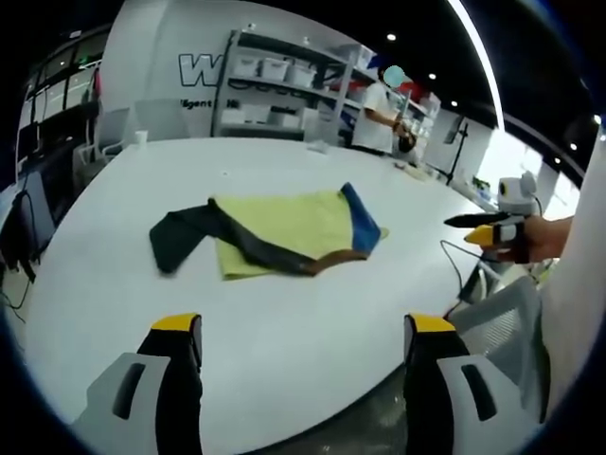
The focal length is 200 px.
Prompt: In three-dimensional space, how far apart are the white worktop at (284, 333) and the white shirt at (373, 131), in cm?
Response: 172.1 centimetres

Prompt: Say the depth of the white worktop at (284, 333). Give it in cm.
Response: 20.7 centimetres

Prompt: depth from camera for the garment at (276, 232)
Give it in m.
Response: 0.354 metres

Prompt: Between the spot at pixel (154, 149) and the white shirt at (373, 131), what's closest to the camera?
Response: The spot at pixel (154, 149)

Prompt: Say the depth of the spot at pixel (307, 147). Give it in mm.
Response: 1085 millimetres

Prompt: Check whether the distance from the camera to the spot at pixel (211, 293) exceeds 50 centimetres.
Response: No

